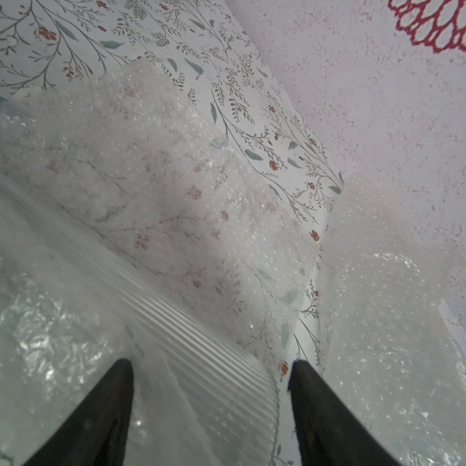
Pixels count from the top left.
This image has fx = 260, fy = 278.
the bubble wrap sheet at (112, 148) lateral position vs fingertips: 9.6 cm left
Wrist-cam up/down from the tool axis toward the bubble wrap sheet at (112, 148): up
fingertip plane to the bubble wrap sheet at (112, 148): 18.9 cm
